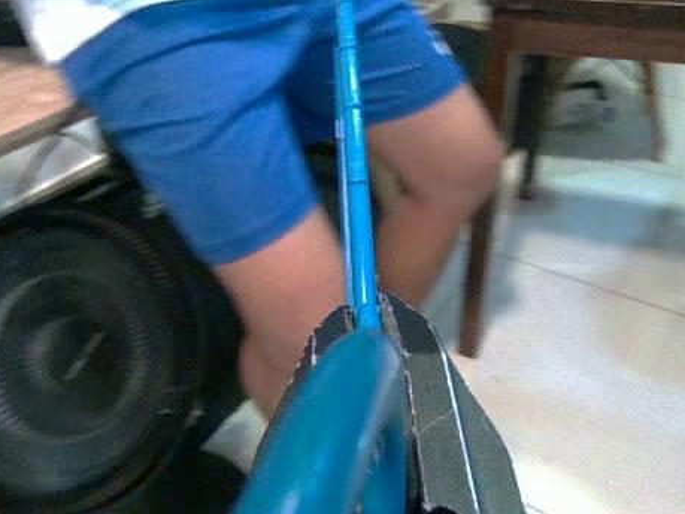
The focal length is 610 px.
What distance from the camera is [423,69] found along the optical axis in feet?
2.257

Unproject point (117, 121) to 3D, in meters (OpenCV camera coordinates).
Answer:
(-0.200, -0.120, 0.521)

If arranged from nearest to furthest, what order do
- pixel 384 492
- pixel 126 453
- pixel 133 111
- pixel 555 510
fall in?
pixel 384 492, pixel 133 111, pixel 126 453, pixel 555 510

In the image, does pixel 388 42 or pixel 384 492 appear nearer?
pixel 384 492

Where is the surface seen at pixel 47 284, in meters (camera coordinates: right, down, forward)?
(-0.329, 0.030, 0.658)

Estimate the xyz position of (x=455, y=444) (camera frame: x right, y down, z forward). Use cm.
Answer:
(1.3, 2.2, 7.4)

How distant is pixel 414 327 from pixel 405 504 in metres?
0.031

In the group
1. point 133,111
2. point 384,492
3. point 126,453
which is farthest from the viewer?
point 126,453

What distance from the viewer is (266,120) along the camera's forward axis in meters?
0.542

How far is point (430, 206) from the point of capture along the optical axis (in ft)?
2.595

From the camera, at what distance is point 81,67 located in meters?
0.507

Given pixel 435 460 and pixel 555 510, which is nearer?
pixel 435 460

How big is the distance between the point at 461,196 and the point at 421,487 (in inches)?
28.79

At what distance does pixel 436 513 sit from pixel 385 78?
2.133ft

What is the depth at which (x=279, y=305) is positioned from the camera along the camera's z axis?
565 mm

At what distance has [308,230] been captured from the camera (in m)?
0.565

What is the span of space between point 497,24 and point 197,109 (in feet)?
1.650

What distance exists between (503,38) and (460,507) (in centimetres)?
86.1

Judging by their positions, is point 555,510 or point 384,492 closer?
point 384,492

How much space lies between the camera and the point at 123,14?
48.6 centimetres

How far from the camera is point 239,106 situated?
52.3 centimetres

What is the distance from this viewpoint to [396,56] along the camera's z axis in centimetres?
66.7

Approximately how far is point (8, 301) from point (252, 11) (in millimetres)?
401
